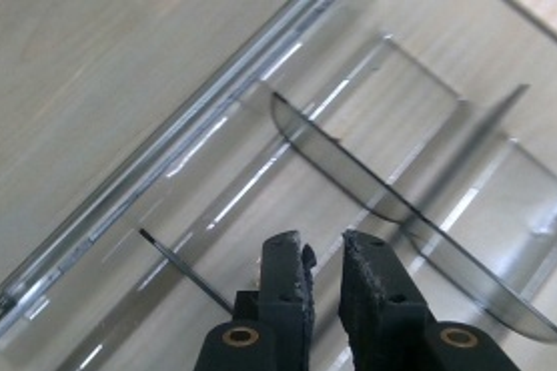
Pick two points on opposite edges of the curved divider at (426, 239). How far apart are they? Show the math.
True size: about 12.5 cm
Edges: (270, 109), (552, 344)
Apparent size = sqrt((552 - 270)^2 + (344 - 109)^2) = 367 px
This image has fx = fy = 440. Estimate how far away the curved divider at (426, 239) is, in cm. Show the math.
Distance from the camera = focal length * true size / apparent size = 440 * 12.5 / 367 = 15.0 cm
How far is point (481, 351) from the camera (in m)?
0.069
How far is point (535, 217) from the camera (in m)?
0.164
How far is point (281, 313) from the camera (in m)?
0.078
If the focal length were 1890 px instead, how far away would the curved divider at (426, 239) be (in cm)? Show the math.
Distance from the camera = focal length * true size / apparent size = 1890 * 12.5 / 367 = 64.4 cm
